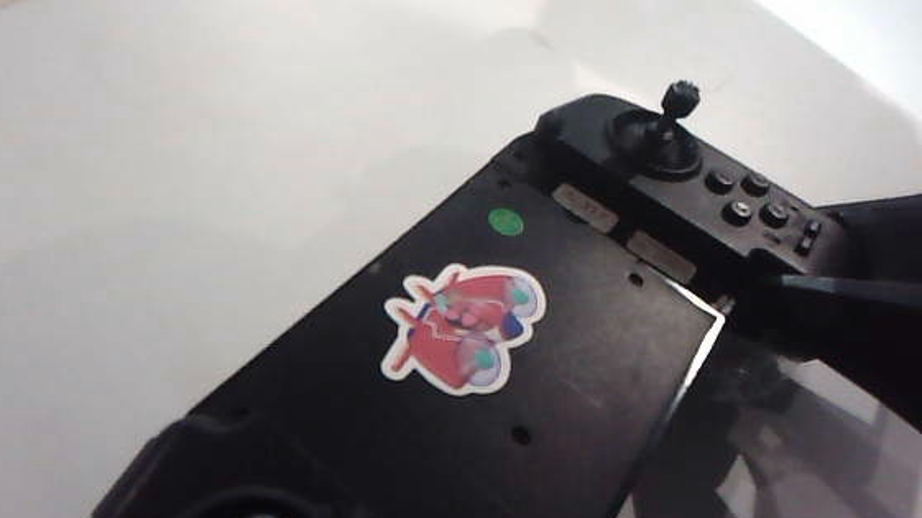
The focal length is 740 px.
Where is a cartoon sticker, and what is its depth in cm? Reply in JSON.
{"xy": [459, 323], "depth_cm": 18.1}
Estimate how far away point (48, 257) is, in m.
0.187
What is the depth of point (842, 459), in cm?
23.3
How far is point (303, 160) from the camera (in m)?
0.234
